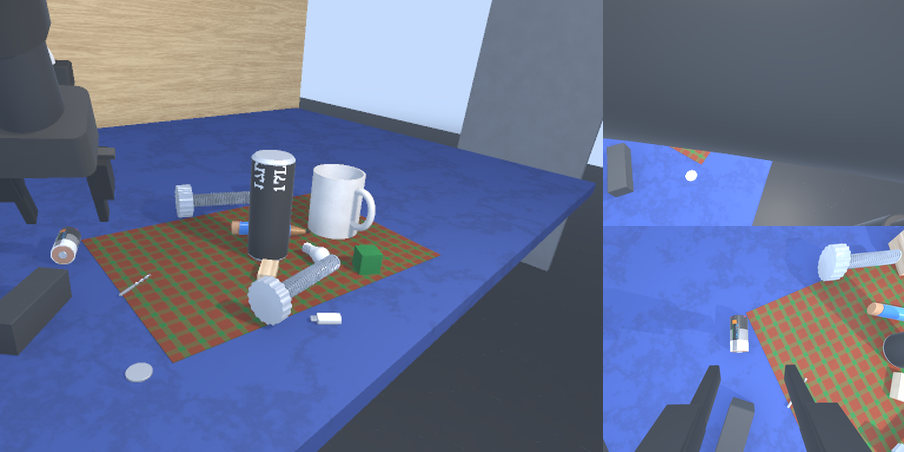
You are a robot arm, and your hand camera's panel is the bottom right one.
At what distance from the camera does the battery at (739, 334) appear? About 17.8 cm.
quick q: the bolt at (841, 258) farther from cam than the spot at pixel (608, 259)? True or false? false
What's the z-distance of the spot at pixel (871, 283) from the camera? I'd estimate 22.4 cm.
Less than 12 cm between the lens and the block at (736, 427)? True or false? false
Is the spot at pixel (608, 392) more than 30 cm from where the picture was taken? True or false? false
